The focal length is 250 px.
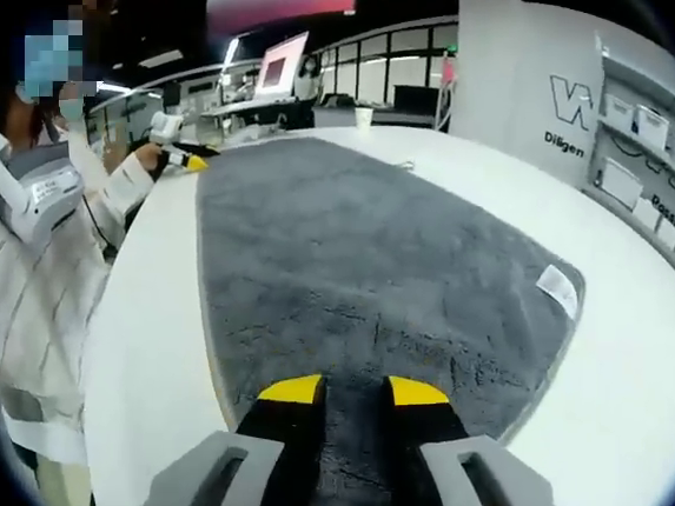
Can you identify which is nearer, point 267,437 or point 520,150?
point 267,437

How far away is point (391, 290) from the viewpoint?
0.173 meters

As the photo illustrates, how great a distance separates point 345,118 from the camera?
2244 millimetres

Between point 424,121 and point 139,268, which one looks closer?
point 139,268

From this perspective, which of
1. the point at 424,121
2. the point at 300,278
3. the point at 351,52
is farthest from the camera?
the point at 351,52

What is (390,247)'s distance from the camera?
0.216m

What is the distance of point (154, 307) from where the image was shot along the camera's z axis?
157 mm

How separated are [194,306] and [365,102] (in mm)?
3530

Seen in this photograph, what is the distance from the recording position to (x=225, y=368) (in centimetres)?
11.9

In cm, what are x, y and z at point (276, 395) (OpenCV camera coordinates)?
(-2.5, 5.6, 8.5)

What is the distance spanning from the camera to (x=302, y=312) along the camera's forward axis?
0.511 feet

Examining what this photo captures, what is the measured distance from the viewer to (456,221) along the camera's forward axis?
0.261 metres

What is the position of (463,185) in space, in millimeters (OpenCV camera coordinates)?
(215, -119, 380)

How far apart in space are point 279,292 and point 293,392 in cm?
9.0

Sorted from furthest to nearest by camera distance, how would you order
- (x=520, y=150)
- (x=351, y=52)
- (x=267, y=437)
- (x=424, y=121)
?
(x=351, y=52) > (x=424, y=121) > (x=520, y=150) > (x=267, y=437)

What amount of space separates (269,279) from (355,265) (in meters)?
0.067

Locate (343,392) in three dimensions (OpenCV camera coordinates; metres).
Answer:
(0.003, 0.069, 0.111)

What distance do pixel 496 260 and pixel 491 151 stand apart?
0.859 m

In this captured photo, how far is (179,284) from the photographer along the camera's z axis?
0.180 meters

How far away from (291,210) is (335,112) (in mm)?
2498

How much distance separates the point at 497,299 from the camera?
162 mm

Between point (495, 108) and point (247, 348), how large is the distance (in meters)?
2.954

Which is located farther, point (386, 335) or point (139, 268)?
point (139, 268)
